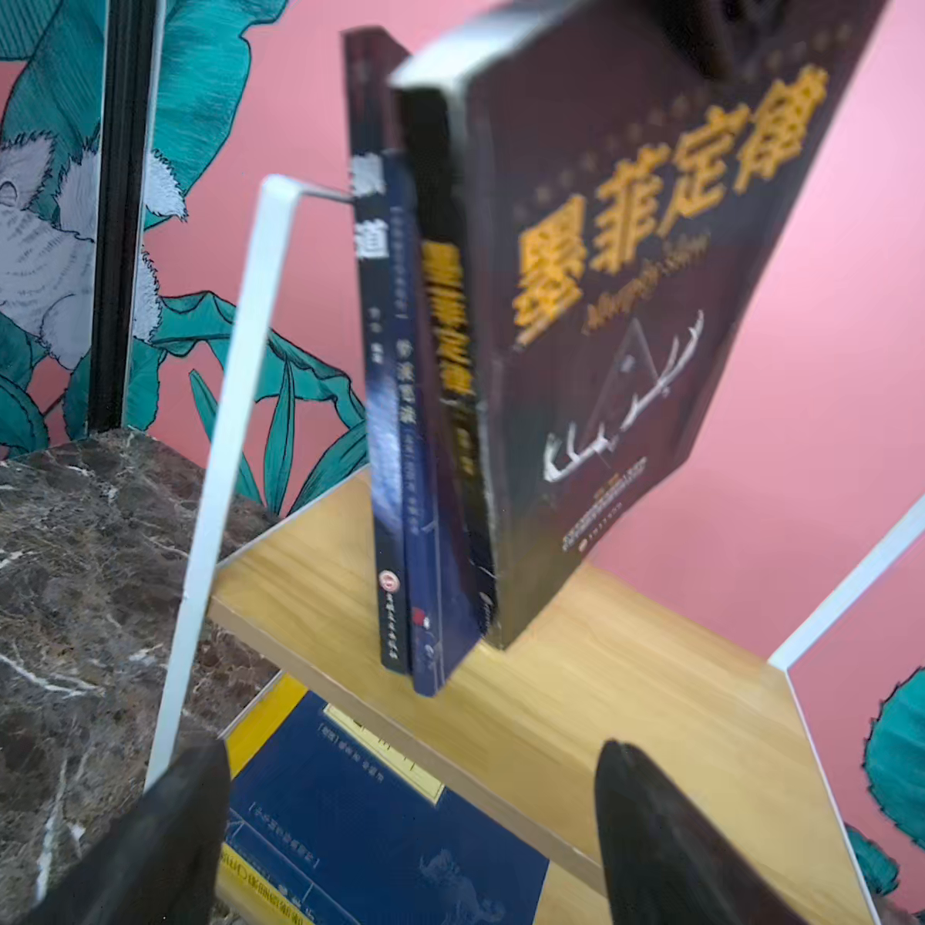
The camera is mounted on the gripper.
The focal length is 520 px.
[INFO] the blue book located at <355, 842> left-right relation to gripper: left
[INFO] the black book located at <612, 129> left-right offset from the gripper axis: 4.4 cm to the right
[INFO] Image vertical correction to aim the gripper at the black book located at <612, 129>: up
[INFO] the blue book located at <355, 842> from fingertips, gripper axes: 3.1 cm to the left; 22.2 cm down; 11.6 cm forward
